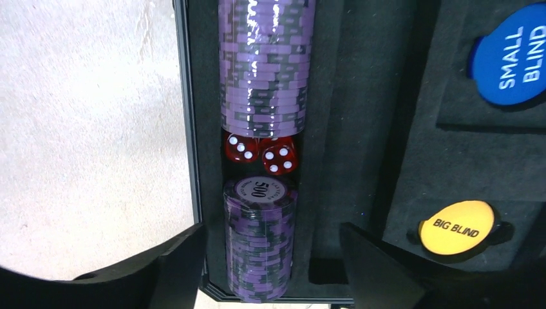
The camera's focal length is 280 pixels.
Input: How much lateral travel brings the tool tip in line with the blue disc at (515,58)?
Output: 12.0cm right.
Input: Determine whether the orange disc at (458,225) is positioned to the right of the gripper in the frame. Return a boolean.
Output: True
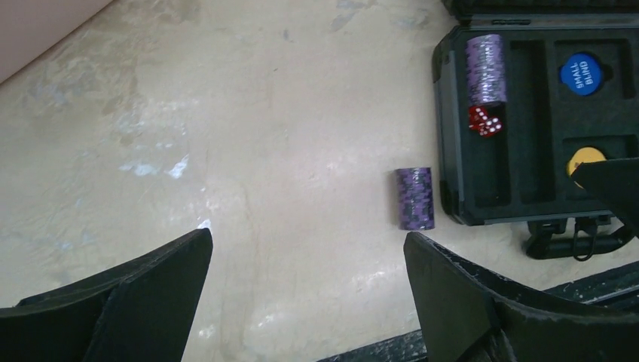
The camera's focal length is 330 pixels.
Input: How much lateral travel brings the tool tip in line with the blue disc?
Output: 30.4cm right.
